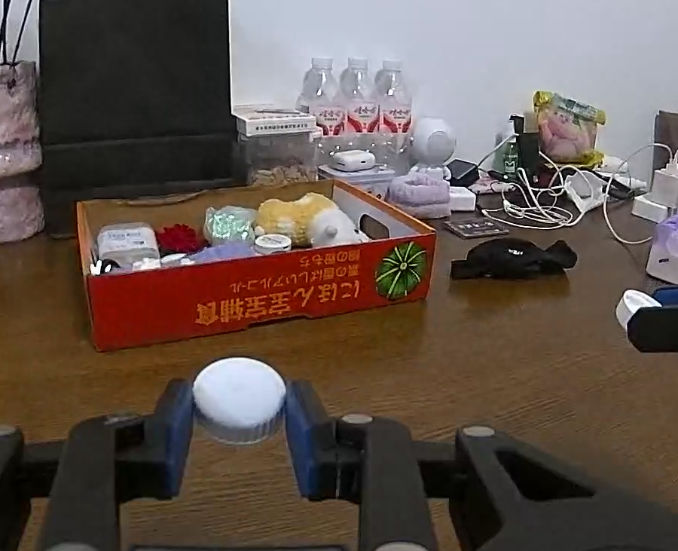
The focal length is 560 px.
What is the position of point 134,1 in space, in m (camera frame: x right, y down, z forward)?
(-0.248, -0.349, 0.614)

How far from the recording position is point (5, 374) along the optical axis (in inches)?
15.18

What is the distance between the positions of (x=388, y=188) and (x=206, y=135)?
27.4 centimetres

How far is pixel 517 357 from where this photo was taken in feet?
1.54

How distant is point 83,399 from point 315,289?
221 millimetres

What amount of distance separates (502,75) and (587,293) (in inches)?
21.47

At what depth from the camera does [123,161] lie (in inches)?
26.82

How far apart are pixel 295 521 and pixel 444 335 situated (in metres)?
0.25

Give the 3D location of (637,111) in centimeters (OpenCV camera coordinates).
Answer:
(73.1, -37.5, 116.5)

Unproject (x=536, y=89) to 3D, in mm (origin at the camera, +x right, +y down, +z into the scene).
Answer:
(404, -360, 1024)

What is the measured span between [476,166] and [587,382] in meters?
0.61

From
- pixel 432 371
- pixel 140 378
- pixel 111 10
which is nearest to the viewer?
pixel 140 378

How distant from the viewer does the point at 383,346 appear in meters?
0.48

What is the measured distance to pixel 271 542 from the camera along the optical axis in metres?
0.28

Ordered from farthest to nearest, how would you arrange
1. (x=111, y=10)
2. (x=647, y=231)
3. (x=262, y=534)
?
(x=647, y=231), (x=111, y=10), (x=262, y=534)

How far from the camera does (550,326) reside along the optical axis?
525mm

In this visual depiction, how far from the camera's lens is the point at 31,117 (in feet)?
2.03

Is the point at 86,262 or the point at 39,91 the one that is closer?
the point at 86,262

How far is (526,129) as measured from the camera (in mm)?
1014

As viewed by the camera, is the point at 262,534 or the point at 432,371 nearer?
the point at 262,534

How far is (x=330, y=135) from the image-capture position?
2.761ft

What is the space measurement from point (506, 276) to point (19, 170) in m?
0.61
